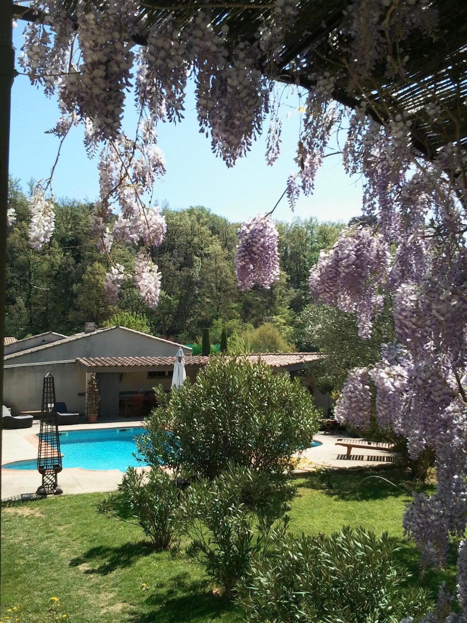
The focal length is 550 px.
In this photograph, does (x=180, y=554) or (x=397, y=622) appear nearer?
(x=397, y=622)

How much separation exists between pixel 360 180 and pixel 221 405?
4688 mm

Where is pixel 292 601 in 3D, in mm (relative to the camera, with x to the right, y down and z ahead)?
(307, 1506, 2871)

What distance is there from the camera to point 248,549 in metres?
4.83

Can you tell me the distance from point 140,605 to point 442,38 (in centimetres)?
505

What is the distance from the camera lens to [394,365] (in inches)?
121

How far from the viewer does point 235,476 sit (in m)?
5.06

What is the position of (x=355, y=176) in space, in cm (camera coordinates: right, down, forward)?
(60, -67, 271)

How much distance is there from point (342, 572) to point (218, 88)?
2.29 m

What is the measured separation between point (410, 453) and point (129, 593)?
365 cm

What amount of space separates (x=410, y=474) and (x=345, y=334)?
3.26 metres

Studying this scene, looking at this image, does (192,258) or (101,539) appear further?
(192,258)

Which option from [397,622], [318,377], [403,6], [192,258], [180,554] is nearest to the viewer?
[403,6]

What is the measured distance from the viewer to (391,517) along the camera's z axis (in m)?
7.85

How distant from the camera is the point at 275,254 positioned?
3.28 m

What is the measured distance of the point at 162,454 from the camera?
277 inches

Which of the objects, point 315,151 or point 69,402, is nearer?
point 315,151

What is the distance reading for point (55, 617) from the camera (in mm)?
4645

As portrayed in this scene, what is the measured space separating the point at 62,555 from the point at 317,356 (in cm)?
1286

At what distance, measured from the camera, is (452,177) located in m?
1.89

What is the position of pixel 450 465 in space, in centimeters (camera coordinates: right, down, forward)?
(81, 57, 205)

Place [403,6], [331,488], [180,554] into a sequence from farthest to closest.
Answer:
[331,488], [180,554], [403,6]

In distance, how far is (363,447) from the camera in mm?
12133
